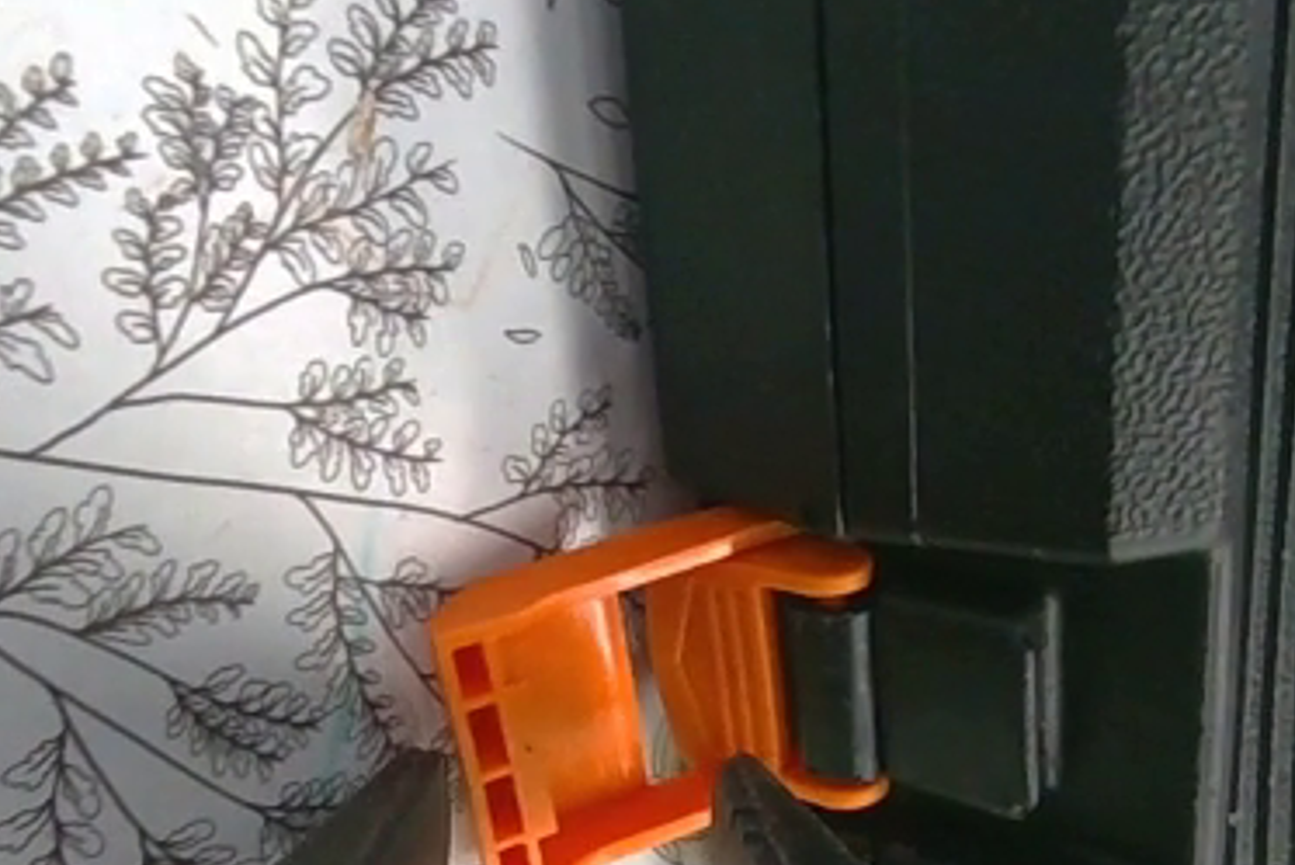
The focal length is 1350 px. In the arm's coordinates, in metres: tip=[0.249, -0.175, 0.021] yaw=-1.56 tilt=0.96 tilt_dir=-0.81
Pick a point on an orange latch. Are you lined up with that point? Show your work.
Orange latch: pixel (532, 644)
Where the gripper would land, going straight down: (541, 764)
Offset right in the image ≈ 0.000 m
Offset up in the image ≈ 0.013 m
Image right, in the arm's axes = (cos(yaw), sin(yaw)) = (cos(-1.56), sin(-1.56)) = (0.011, -1.000)
Image up, in the arm's axes = (-sin(yaw), cos(yaw)) = (1.000, 0.011)
Move = offset right · image right + offset up · image up = 0.000 · (0.011, -1.000) + 0.013 · (1.000, 0.011) = (0.013, 0.000) m
Goal = tip + move = (0.249, -0.175) + (0.013, 0.000) = (0.262, -0.175) m
Length of the move = √(0.013² + 0.000²) = 0.013 m
Lined up (within 0.02 m)? 0.013 < 0.02, so yes
